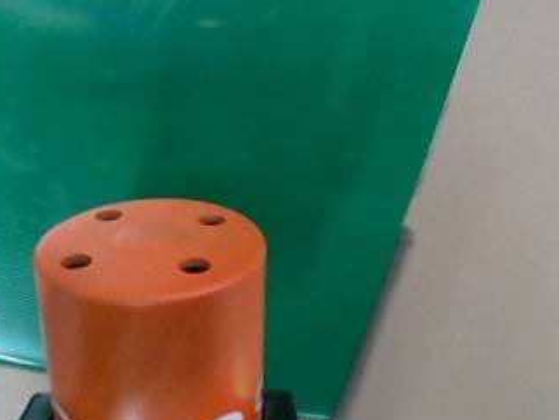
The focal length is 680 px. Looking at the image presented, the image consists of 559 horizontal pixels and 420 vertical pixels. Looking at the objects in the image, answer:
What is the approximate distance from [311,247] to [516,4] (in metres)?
0.141

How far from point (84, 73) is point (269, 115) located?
5.6 cm

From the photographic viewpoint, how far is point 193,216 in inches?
5.88

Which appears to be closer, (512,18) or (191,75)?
(191,75)

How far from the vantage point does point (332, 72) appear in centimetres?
19.8

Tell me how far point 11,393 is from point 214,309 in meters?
0.206

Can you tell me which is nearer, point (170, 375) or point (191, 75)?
point (170, 375)

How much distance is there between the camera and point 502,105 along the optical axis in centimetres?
28.8

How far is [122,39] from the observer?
18.6cm

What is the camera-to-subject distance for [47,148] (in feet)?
0.632

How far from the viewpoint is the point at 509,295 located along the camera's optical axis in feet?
1.040

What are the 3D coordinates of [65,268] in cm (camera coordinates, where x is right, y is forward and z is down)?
(-4.1, 12.6, 1.1)

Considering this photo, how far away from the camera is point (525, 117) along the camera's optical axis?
0.957 ft

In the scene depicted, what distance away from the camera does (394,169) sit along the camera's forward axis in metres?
0.210

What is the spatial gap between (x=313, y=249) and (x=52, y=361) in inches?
4.03

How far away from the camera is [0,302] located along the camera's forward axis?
0.205m

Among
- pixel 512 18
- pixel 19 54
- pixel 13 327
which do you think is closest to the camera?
pixel 19 54

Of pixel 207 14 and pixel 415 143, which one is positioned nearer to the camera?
pixel 207 14

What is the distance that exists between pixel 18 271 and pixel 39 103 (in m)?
0.054

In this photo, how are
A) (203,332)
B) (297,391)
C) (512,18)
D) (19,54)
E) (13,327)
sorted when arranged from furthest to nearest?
1. (512,18)
2. (297,391)
3. (13,327)
4. (19,54)
5. (203,332)

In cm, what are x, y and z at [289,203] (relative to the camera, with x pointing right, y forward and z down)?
(0.3, 20.9, -0.2)

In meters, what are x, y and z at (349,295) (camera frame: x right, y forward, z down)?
(0.022, 0.222, 0.027)

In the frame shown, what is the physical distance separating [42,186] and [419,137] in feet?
0.376
